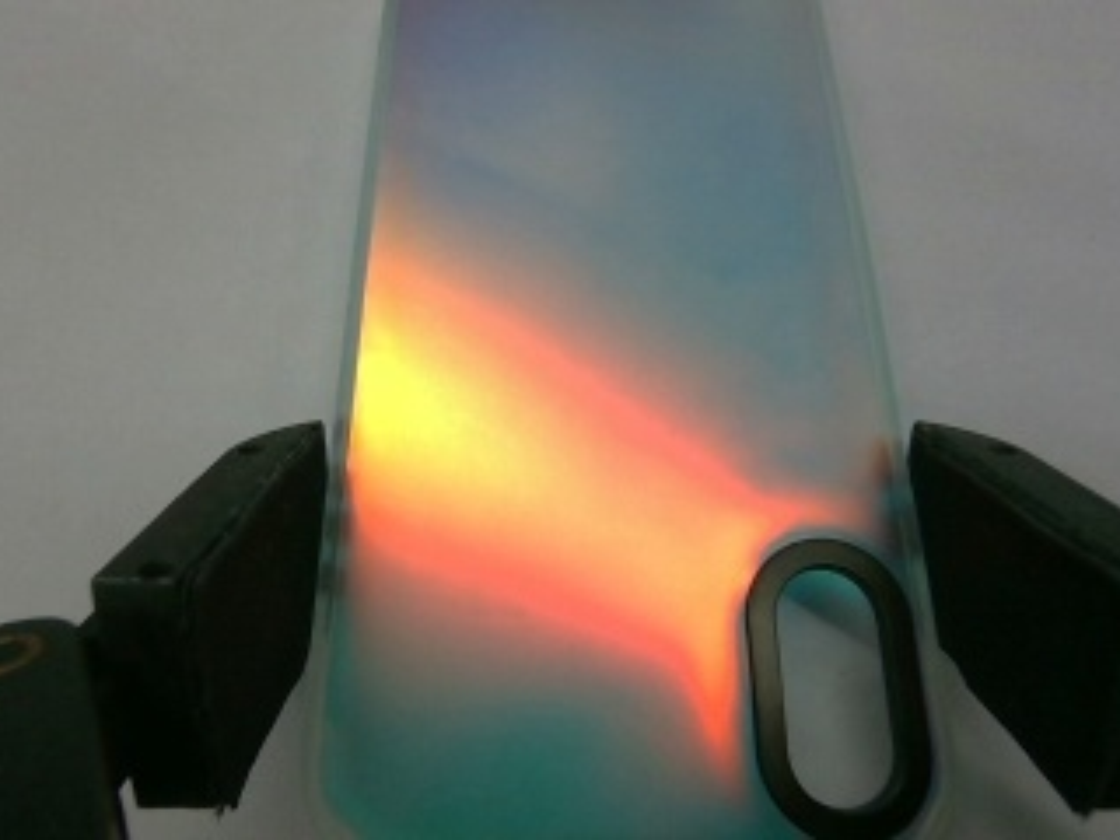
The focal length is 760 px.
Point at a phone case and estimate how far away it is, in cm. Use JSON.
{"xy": [624, 554], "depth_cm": 8.8}
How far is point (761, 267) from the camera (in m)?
0.120
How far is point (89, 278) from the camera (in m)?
0.123
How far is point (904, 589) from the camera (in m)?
0.084
